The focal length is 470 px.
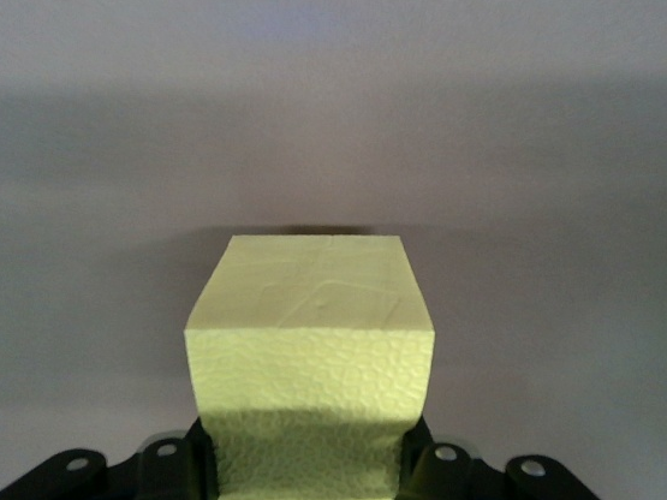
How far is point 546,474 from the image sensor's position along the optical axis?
4.05 inches

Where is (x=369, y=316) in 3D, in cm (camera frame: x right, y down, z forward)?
(0.9, 1.6, 11.4)

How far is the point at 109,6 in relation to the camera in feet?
0.50

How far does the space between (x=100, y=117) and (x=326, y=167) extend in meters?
0.08

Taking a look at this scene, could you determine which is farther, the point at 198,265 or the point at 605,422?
the point at 605,422

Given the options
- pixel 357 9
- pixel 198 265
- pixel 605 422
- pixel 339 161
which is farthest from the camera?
pixel 605 422

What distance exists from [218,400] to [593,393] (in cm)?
20.7

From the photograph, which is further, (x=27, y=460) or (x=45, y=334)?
(x=27, y=460)

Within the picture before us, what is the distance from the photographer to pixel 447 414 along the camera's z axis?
0.24 m

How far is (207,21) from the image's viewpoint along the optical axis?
15.3cm

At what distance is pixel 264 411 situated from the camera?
0.387ft

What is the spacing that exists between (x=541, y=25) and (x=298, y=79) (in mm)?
85

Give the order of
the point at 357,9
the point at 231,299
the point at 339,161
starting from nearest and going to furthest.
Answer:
the point at 231,299, the point at 357,9, the point at 339,161

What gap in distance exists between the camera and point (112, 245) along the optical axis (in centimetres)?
19.3

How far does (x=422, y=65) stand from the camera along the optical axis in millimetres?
161

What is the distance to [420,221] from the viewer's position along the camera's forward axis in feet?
0.62

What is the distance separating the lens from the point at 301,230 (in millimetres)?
190

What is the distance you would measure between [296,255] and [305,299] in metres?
0.03

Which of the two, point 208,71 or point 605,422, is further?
point 605,422

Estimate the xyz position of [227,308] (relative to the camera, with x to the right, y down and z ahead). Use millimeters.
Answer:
(-26, 14, 116)

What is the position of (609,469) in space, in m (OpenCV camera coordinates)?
(0.162, 0.128, 0.266)

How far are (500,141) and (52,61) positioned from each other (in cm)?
16.1

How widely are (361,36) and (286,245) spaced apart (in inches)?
2.95
